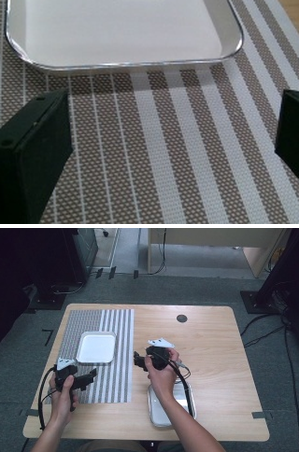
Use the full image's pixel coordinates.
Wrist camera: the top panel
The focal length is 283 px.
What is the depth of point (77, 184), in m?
0.140
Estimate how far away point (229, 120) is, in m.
0.177
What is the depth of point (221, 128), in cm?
17.3
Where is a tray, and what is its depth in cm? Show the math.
Location: (122, 5)
Edges: (8, 3), (229, 3)
Size in the image = 229 - 8 = 221 px
Real size ≈ 15.6 cm
Distance from the camera = focal length × real size / size in the image = 283 × 15.6 / 221 = 20.0 cm
